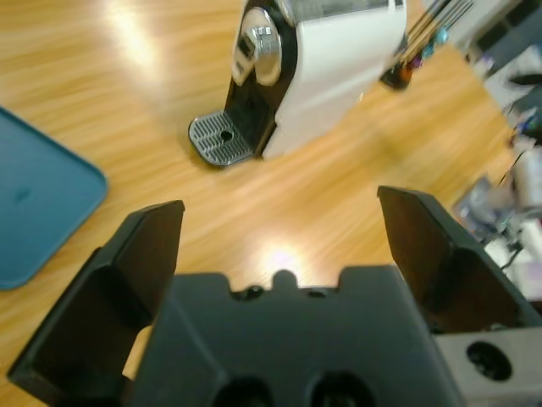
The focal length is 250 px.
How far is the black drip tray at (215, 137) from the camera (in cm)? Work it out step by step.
Actual span ≈ 8.5 cm
Edges: (201, 116), (233, 163)
Span in pixels = √((233 - 201)² + (163 - 116)²) = 57 px
Distance from the camera = focal length · actual span / span in pixels = 250 · 8.5 / 57 = 37.3 cm
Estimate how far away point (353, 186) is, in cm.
48.3
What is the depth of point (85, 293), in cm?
6.7
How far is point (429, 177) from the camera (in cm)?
57.3
